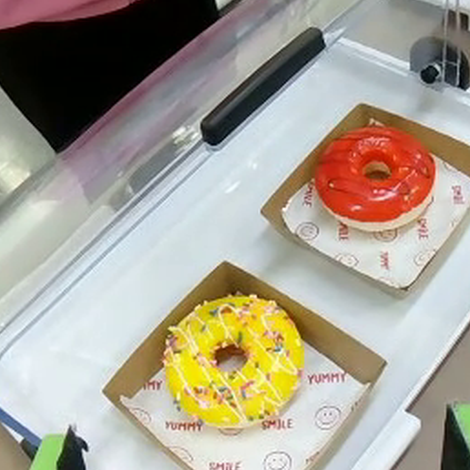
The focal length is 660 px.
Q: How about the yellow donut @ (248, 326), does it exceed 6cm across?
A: yes
